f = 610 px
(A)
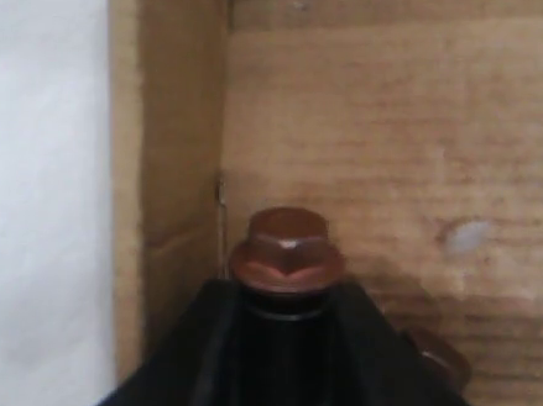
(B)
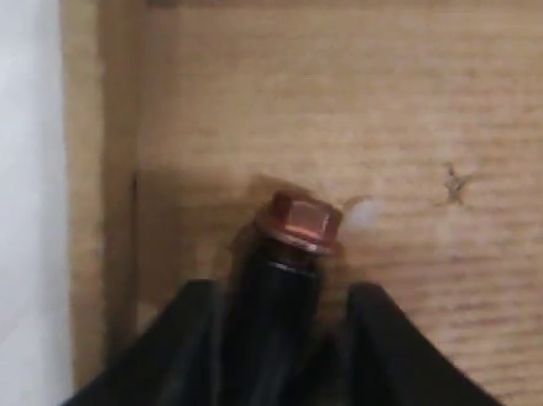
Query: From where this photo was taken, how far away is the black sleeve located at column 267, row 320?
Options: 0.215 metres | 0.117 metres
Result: 0.117 metres
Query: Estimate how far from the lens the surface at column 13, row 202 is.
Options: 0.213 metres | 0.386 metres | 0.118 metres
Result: 0.118 metres
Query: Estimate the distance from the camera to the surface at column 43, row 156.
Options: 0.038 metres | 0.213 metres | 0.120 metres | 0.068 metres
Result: 0.120 metres
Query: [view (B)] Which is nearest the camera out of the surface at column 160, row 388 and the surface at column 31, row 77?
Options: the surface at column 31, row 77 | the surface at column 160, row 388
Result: the surface at column 160, row 388
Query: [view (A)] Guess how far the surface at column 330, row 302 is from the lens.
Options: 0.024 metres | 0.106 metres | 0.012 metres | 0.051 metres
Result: 0.106 metres
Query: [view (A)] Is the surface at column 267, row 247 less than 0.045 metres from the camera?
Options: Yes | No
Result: No
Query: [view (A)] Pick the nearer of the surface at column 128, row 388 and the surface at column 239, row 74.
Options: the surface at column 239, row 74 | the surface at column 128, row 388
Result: the surface at column 128, row 388
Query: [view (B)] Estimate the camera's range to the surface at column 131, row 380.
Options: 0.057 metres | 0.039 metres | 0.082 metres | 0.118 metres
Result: 0.082 metres
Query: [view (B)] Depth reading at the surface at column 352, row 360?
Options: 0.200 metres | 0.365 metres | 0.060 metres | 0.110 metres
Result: 0.110 metres
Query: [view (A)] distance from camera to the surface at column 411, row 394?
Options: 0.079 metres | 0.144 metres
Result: 0.079 metres
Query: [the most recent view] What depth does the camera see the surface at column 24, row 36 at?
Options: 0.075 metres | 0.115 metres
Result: 0.115 metres
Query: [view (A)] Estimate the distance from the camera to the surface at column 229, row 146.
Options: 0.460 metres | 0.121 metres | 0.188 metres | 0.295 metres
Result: 0.121 metres
